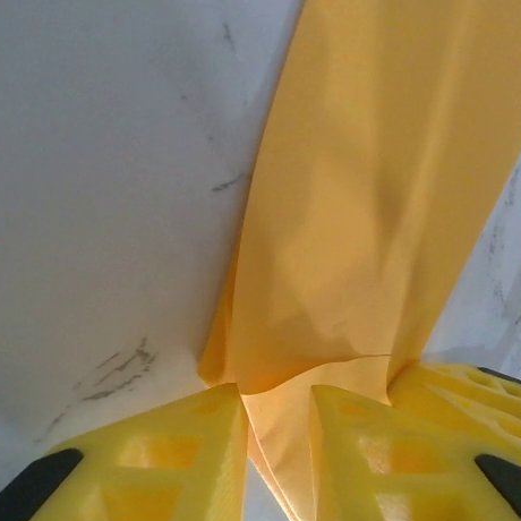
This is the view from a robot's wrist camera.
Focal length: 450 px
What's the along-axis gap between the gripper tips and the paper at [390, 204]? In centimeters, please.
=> Looks like 3.7 centimeters.
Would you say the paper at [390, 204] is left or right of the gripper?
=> My answer: right.
